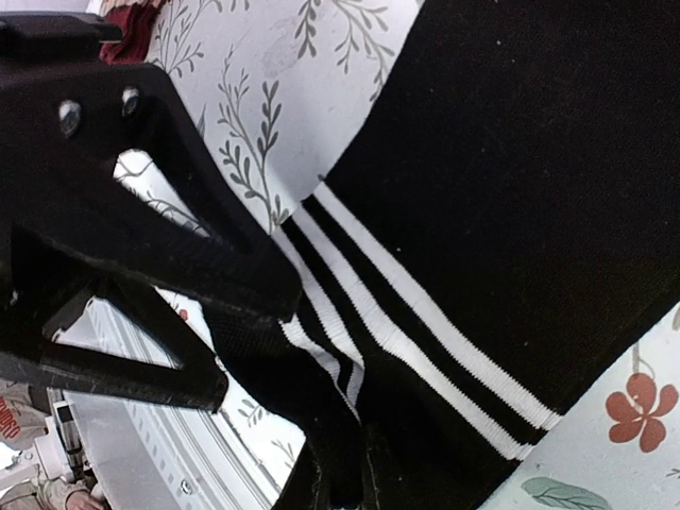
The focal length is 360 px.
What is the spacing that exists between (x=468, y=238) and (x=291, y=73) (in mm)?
77

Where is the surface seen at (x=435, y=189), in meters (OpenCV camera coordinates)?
(0.020, -0.014, 0.076)

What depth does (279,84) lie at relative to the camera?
0.109 meters

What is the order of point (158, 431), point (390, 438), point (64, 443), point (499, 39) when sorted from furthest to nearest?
1. point (64, 443)
2. point (158, 431)
3. point (390, 438)
4. point (499, 39)

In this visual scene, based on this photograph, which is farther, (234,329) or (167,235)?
(234,329)

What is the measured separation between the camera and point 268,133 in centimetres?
11.3

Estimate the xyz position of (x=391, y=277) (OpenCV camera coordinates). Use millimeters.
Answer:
(12, 6, 83)

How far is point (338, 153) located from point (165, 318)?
0.076 m

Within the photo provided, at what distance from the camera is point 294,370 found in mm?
94

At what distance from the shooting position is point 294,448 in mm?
115

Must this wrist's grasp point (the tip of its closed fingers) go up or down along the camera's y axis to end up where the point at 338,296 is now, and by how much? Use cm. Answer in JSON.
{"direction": "up", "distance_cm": 4.1}

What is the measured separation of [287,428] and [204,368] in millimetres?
38

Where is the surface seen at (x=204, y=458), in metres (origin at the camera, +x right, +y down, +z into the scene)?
(-0.071, 0.107, 0.158)

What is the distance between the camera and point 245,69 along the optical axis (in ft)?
0.390

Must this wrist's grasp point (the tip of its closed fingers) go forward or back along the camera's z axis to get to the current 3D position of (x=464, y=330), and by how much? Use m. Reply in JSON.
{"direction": "back", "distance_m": 0.023}

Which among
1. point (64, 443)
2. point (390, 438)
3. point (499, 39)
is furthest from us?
point (64, 443)

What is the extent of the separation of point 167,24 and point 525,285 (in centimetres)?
21.7

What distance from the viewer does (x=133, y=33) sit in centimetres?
16.8

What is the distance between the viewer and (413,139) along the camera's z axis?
79 millimetres

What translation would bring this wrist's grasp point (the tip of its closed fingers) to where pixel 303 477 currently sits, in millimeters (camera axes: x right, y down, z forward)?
(-9, -5, -27)

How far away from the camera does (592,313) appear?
0.178 ft

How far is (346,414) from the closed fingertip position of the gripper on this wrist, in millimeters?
11

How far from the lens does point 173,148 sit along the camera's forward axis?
0.275 ft

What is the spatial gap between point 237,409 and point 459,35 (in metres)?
0.147

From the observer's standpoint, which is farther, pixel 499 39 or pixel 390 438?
pixel 390 438

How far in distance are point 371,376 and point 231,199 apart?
0.055m

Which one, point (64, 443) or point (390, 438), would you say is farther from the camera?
point (64, 443)
